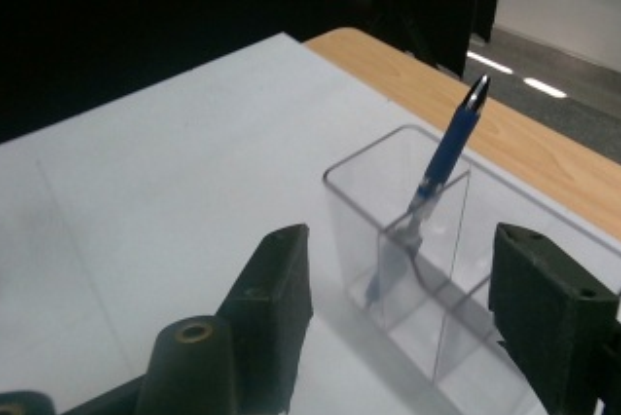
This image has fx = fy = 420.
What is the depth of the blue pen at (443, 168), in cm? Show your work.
Actual size ≈ 12.5 cm
Opposite edges: (372, 302), (489, 82)
Size in pixels = √((489 - 372)² + (302 - 82)²) = 249 px
Depth = focal length × actual size / size in pixels = 420 × 12.5 / 249 = 21.1 cm
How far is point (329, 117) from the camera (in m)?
0.401
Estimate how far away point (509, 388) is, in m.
0.163
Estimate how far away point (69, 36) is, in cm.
72.9
